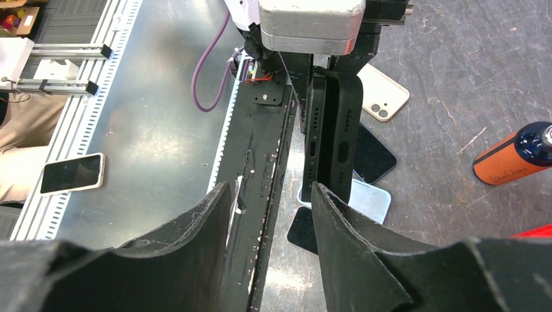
Query: which way to nudge the arm for the black phone at (x=374, y=158), left or right
Tell me briefly.
Result: The answer is right.
Query: What's the approach distance from the fingertips to the orange bottle at (x=518, y=157)? Tell me briefly.
Result: 13.3 cm forward.
Query: Robot, how far forward along the gripper's axis is the black phone at (x=374, y=158) from your fingertips? Tell me briefly.
Result: It's 22.8 cm.
Query: What is the lateral distance, with direction, from the gripper tips to the orange bottle at (x=518, y=157)? Tell me briefly.
Result: 30.4 cm to the right, more or less.
